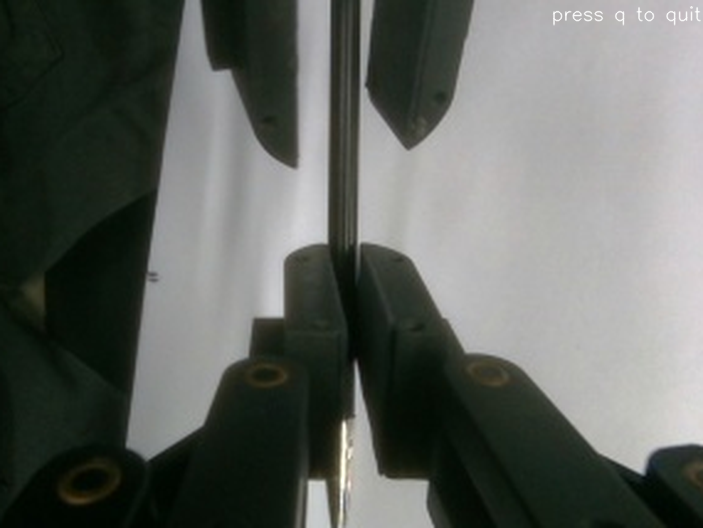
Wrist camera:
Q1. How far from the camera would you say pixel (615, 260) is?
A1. approx. 7.4 inches

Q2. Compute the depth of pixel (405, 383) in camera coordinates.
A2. approx. 2.9 inches

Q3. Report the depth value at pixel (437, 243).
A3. approx. 6.8 inches

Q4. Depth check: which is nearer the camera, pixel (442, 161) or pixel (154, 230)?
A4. pixel (154, 230)

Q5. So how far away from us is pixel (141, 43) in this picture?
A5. approx. 7.3 inches

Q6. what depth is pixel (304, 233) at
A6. approx. 6.3 inches

